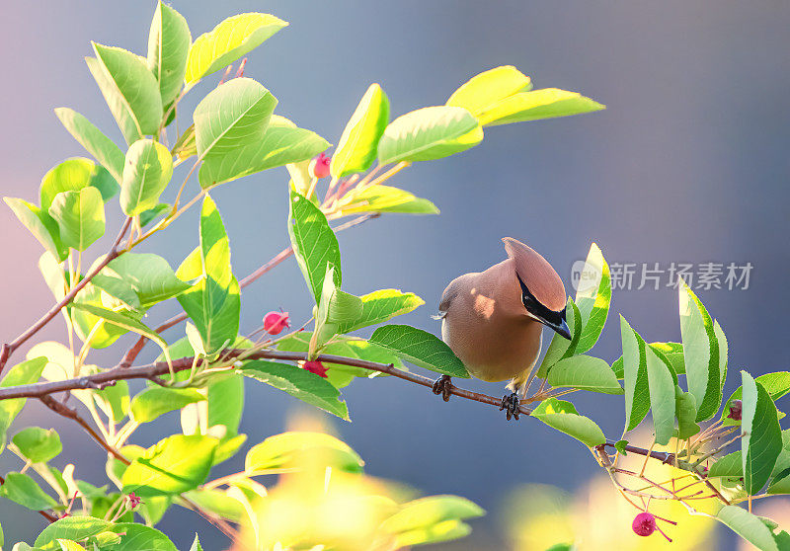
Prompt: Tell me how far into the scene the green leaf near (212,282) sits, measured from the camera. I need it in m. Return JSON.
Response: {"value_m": 0.329}

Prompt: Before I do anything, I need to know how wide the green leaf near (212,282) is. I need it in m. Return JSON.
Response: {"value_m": 0.019}

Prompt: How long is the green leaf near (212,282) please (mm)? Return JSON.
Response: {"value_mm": 48}

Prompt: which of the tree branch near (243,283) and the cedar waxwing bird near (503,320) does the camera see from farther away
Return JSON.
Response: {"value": "cedar waxwing bird"}

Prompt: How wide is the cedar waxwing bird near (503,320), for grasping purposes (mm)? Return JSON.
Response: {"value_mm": 56}

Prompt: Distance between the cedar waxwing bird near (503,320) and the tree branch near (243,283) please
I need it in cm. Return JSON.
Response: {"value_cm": 12.7}

